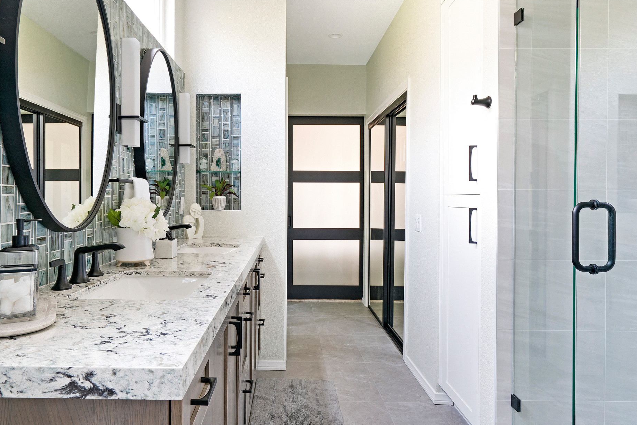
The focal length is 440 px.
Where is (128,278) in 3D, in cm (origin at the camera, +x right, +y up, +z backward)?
(-68, -24, -155)

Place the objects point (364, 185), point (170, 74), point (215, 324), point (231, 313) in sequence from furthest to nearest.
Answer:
point (364, 185) → point (170, 74) → point (231, 313) → point (215, 324)

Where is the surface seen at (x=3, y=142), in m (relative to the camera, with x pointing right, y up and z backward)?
(-0.82, 0.18, -1.09)

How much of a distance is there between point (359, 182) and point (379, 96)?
1185 millimetres

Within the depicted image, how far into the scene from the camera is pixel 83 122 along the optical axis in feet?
4.99

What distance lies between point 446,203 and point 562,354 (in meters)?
1.10

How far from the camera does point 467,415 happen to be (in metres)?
2.41

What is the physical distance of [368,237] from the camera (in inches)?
201

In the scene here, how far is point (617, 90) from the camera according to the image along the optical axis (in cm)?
150

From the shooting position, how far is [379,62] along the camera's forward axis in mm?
4377

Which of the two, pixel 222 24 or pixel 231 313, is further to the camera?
pixel 222 24

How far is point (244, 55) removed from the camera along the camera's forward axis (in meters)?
3.12

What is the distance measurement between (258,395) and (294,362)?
0.61 m

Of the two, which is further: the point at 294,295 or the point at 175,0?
the point at 294,295

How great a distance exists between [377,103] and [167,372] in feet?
13.4

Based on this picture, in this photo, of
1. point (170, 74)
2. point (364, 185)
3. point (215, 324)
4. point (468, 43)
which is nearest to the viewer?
point (215, 324)

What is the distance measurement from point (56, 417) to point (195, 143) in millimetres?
2659

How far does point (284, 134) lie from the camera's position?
3.20m

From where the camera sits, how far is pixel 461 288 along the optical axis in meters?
2.38

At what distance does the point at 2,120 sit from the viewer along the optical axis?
107 cm

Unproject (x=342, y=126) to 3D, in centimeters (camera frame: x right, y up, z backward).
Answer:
(27, 101, -523)

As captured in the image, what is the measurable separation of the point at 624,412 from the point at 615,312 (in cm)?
33

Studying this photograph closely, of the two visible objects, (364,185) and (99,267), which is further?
(364,185)
